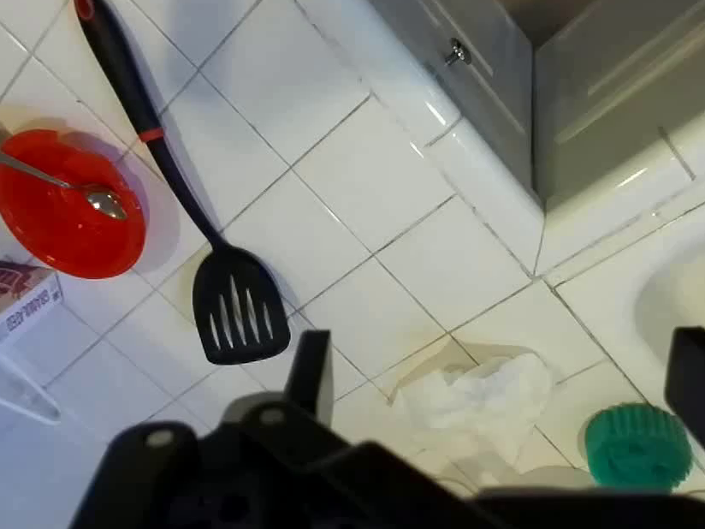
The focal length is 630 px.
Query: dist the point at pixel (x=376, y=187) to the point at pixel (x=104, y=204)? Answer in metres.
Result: Around 0.274 m.
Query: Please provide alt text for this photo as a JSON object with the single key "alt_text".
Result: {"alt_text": "A robot gripper above a white tiled counter holding a black slotted spatula, a red bowl with a metal spoon, a crumpled white item and a green ridged object."}
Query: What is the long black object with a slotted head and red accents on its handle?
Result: It is a slotted spatula.
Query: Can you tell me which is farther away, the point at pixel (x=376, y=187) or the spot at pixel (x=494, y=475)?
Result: The spot at pixel (x=494, y=475).
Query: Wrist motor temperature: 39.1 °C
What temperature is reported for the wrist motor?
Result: 39.1 °C
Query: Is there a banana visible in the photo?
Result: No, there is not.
